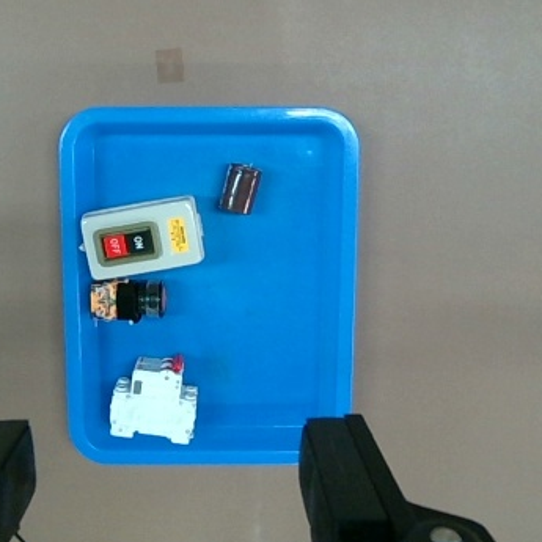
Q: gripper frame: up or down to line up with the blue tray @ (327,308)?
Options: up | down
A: down
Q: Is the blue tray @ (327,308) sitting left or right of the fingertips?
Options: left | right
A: right
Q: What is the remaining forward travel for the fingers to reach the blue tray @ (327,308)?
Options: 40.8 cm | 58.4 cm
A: 40.8 cm
